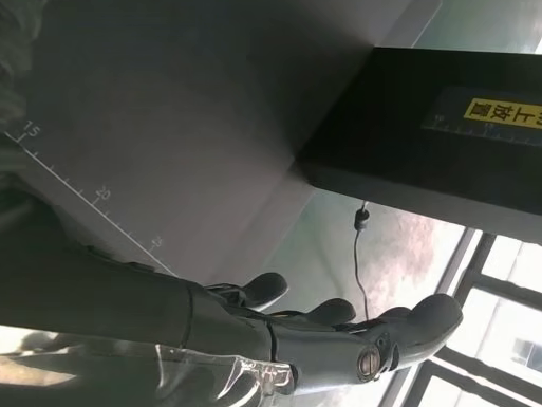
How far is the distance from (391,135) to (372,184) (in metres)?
0.043

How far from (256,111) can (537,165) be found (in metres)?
0.197

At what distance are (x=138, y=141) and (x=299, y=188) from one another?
15.8 cm

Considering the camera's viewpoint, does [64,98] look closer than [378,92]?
Yes

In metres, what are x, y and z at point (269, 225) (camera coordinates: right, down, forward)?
(0.000, 0.018, 0.376)

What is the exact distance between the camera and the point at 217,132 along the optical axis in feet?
1.031

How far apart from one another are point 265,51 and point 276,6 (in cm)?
3.3

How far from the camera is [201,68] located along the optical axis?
293mm

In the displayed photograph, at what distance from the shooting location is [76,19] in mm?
235

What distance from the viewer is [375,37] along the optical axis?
42.7 centimetres

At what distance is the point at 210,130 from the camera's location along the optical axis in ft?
1.017

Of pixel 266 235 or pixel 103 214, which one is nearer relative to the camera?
pixel 103 214

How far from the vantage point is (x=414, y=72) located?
0.379 m

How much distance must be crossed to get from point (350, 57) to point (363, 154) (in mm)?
109

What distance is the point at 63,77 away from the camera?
237mm

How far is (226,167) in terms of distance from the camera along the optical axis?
328mm

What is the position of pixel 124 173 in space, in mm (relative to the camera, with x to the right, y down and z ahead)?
(-82, -17, 272)

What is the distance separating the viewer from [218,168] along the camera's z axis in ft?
1.058

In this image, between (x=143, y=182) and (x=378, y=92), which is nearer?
(x=143, y=182)

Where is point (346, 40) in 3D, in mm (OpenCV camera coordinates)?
(67, -145, 395)

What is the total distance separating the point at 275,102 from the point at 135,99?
0.115 m
